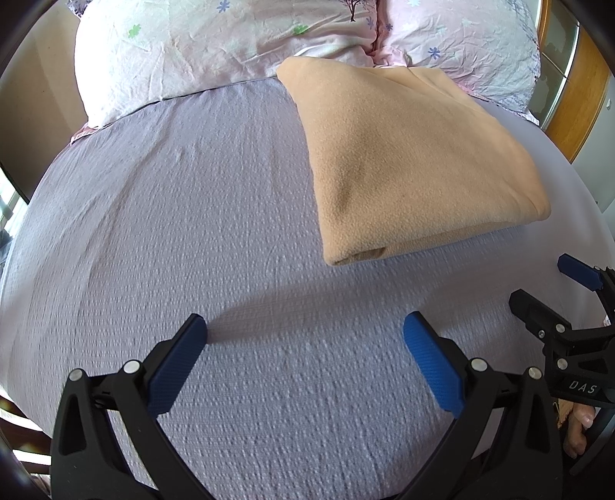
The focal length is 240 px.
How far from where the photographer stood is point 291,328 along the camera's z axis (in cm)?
10.7

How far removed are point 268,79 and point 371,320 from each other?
1.026 ft

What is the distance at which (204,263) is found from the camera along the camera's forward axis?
12.1cm

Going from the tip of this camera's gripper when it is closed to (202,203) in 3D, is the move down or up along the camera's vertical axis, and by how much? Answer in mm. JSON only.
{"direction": "up", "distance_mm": 67}

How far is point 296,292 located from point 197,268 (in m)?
0.056

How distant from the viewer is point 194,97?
23.6cm

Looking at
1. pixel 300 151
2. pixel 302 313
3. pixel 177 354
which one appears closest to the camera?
pixel 177 354

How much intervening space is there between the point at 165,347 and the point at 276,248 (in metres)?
0.076

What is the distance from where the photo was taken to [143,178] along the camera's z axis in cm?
15.5

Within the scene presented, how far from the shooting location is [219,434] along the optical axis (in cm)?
7.9

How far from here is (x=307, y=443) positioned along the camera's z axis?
80 mm

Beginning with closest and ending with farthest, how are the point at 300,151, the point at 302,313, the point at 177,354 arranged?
the point at 177,354 → the point at 302,313 → the point at 300,151

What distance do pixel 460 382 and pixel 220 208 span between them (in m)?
0.149

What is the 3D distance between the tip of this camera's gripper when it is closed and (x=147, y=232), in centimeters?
11.5

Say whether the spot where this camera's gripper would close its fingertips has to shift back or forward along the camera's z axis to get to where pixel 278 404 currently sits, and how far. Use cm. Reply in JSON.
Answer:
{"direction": "back", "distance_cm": 4.1}

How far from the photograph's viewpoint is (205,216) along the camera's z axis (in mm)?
136

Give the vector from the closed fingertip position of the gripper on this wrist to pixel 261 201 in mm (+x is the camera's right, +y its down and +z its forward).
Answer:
(-27, -66, 12)

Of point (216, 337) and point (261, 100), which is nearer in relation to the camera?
point (216, 337)

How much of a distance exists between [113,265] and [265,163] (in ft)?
0.423

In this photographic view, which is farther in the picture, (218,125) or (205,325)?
(218,125)

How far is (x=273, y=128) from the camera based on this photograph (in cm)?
18.4

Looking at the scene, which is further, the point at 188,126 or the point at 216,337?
the point at 188,126

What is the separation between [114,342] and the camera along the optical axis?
0.095 m

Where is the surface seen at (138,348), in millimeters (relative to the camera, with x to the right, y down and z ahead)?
(-90, 52, 96)

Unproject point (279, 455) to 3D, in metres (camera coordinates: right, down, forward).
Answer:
(-0.012, 0.090, 0.076)

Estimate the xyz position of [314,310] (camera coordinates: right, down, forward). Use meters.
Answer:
(0.004, 0.028, 0.111)

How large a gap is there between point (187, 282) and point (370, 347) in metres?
0.100
